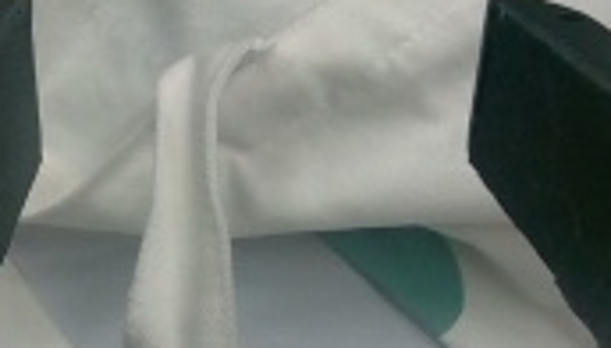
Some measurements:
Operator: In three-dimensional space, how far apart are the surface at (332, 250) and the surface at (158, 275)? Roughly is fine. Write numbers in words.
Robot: Eleven centimetres
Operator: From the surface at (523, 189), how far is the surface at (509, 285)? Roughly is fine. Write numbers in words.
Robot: Sixteen centimetres
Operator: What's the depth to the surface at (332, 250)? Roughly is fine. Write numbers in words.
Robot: Twenty-six centimetres
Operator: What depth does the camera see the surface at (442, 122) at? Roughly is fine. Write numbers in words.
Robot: Twenty-two centimetres
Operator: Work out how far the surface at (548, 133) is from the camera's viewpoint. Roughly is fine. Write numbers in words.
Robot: Nine centimetres
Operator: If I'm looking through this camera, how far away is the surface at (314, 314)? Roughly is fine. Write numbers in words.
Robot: Twenty-four centimetres
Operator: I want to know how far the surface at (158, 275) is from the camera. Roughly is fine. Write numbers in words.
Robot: Sixteen centimetres
